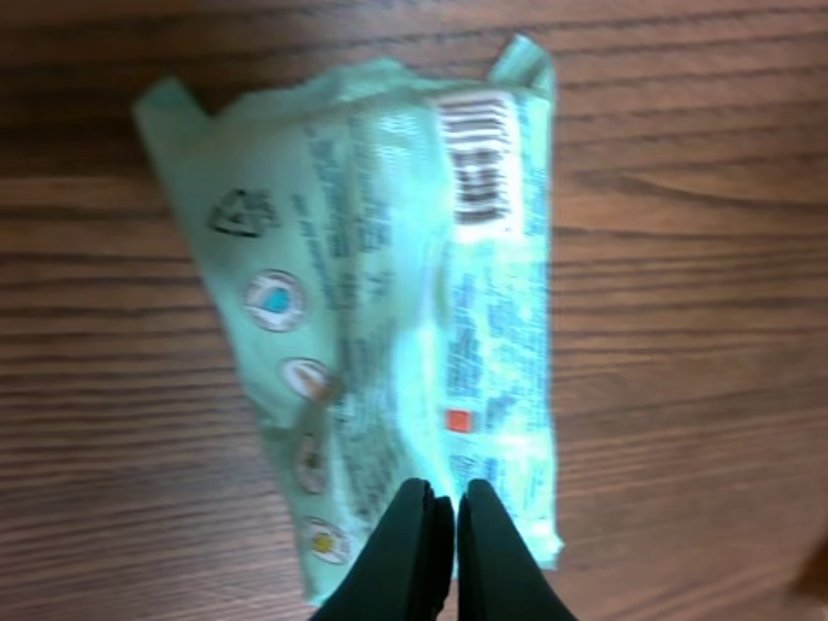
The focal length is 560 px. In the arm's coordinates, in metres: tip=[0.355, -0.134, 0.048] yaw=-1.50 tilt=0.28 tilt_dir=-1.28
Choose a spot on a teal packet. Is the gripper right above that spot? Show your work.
Teal packet: at (357, 183)
Going straight down, the gripper lands at: (404, 434)
Error right in the image ≈ -0.005 m
Error up in the image ≈ 0.048 m
Image right, in the arm's axes = (cos(yaw), sin(yaw)) = (cos(-1.50), sin(-1.50)) = (0.071, -0.997)
Image up, in the arm's axes = (-sin(yaw), cos(yaw)) = (0.997, 0.071)
Move = error right · image right + error up · image up = -0.005 · (0.071, -0.997) + 0.048 · (0.997, 0.071) = (0.048, 0.008) m
Goal = tip + move = (0.355, -0.134) + (0.048, 0.008) = (0.403, -0.126) m
Distance to move = √(0.048² + 0.008²) = 0.049 m
Lined up (within 0.02 m)? 0.049 ≥ 0.02, so no
